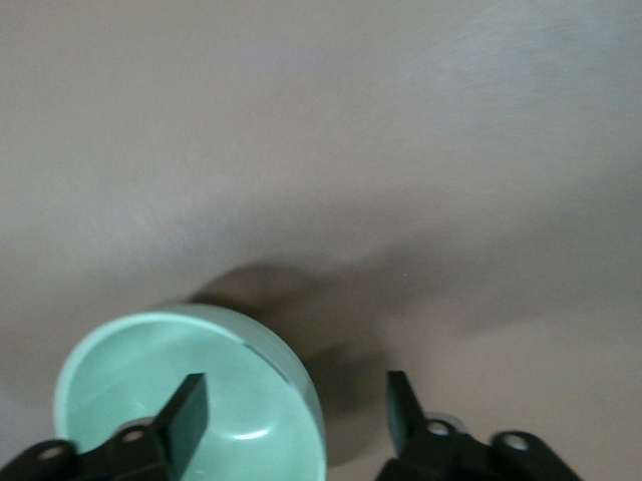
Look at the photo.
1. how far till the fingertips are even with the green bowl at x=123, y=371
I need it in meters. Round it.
0.03 metres
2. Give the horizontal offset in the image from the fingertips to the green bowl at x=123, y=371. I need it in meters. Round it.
Left 0.09 metres
